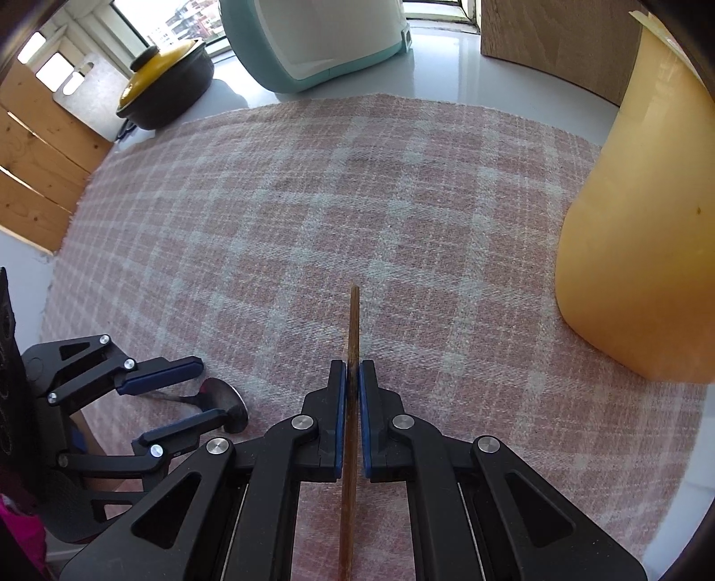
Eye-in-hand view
By how much does the camera's distance to the spot at pixel column 131, row 256 exceed its distance to the wooden chopstick seen at column 353, row 330? In meters, please. A rough figure will do.
0.07m.
distance camera the spot at pixel column 304, row 385
In meters, please. A rough figure will do.
0.14m.
The spot at pixel column 232, row 299 and the wooden chopstick seen at column 353, row 330: distance? In meters, please. A rough figure will do.
0.08m.
Checking: how far is the spot at pixel column 394, row 163 from my camera right now? In meters, please. A rough figure will do.
0.16m.
Could you estimate how far the spot at pixel column 301, row 203 is from the camera? In meters, please. A rough figure will do.
0.17m.
From this vantage point, how far off is the spot at pixel column 241, row 206? In meters, please. A rough figure will do.
0.18m.
What's the distance to the spot at pixel column 232, row 299 from the camera position? In meters, please. A rough figure will do.
0.16m.
